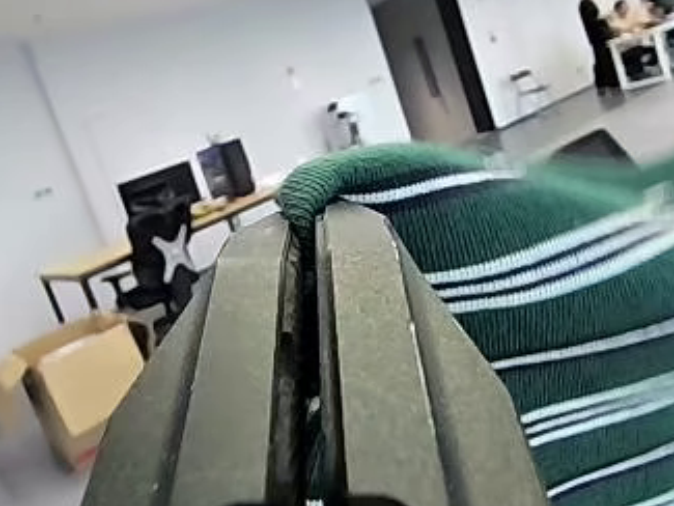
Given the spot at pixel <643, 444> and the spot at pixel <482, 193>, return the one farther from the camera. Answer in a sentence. Looking at the spot at pixel <643, 444> and the spot at pixel <482, 193>, the one further back is the spot at pixel <643, 444>.
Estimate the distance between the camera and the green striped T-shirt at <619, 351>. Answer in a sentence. The camera is separated from the green striped T-shirt at <619, 351> by 12.5 centimetres.
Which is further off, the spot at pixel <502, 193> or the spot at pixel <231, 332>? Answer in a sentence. Of the spot at pixel <502, 193> and the spot at pixel <231, 332>, the more remote from the camera is the spot at pixel <502, 193>.
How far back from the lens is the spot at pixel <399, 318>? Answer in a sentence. Relative to the camera, the spot at pixel <399, 318> sits at a depth of 7.1 centimetres.
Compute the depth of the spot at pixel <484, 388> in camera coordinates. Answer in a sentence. The range from the camera to the spot at pixel <484, 388> is 6.6 centimetres.
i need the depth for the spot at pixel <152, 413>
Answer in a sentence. From where the picture was taken, the spot at pixel <152, 413> is about 6.3 centimetres away.
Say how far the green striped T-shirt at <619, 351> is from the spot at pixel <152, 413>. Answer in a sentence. The Euclidean distance from the green striped T-shirt at <619, 351> to the spot at pixel <152, 413> measures 9.3 centimetres.
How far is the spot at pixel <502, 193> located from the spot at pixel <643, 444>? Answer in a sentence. The segment joining the spot at pixel <502, 193> and the spot at pixel <643, 444> has a length of 5.9 centimetres.
